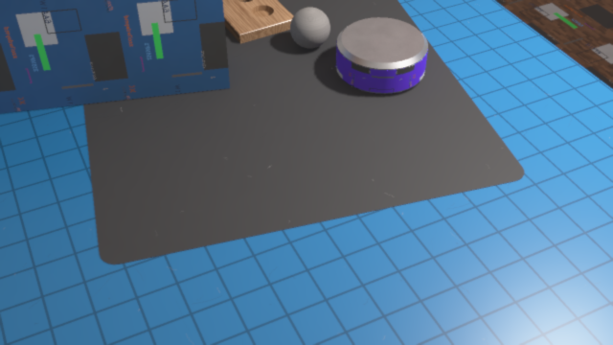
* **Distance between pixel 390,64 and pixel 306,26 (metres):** 0.100 m
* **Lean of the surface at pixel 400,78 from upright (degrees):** 0°
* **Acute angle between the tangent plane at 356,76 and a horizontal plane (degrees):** 90°
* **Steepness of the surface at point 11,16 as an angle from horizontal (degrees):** 90°
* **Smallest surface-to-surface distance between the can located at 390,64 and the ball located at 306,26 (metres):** 0.018 m
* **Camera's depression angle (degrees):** 43°
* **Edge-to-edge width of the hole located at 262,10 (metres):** 0.024 m
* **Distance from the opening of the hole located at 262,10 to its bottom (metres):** 0.007 m
